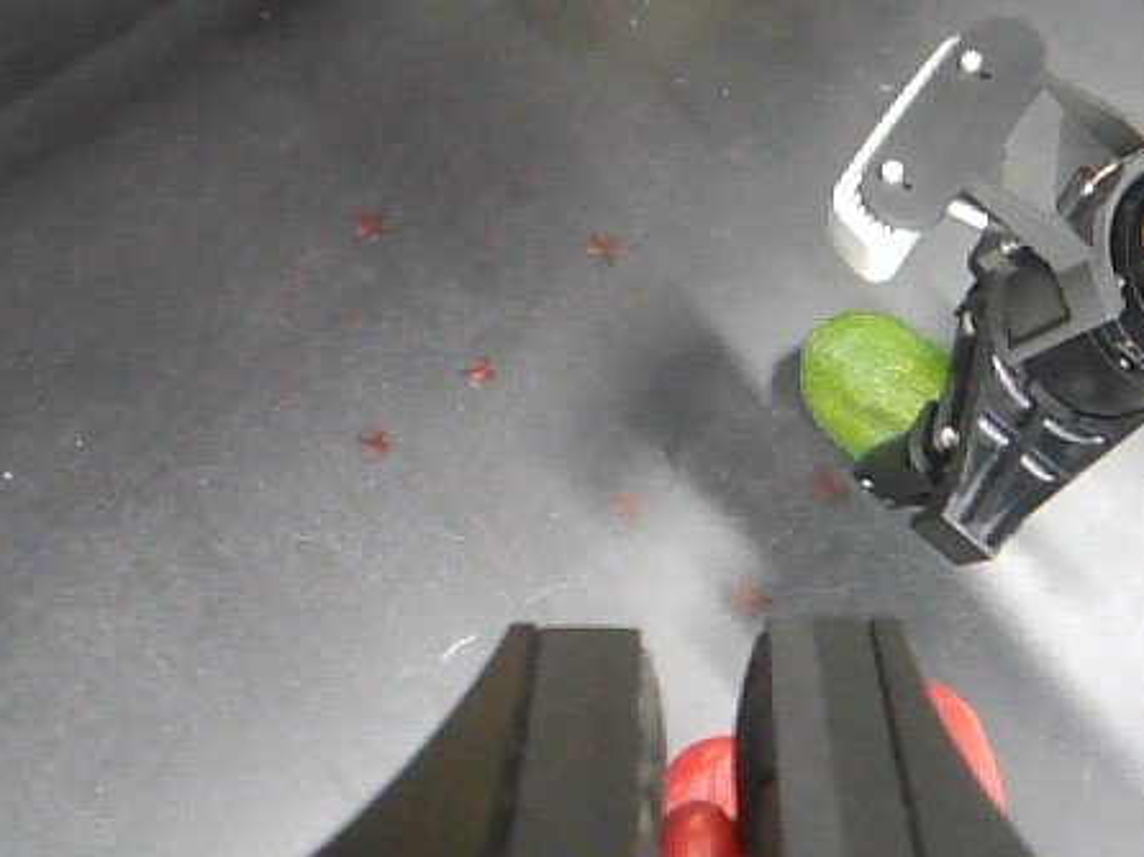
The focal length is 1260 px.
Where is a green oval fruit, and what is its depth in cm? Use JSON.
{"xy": [870, 373], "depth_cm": 46.6}
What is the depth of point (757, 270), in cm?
52.6
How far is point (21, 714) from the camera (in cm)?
44.2
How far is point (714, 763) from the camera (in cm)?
11.7
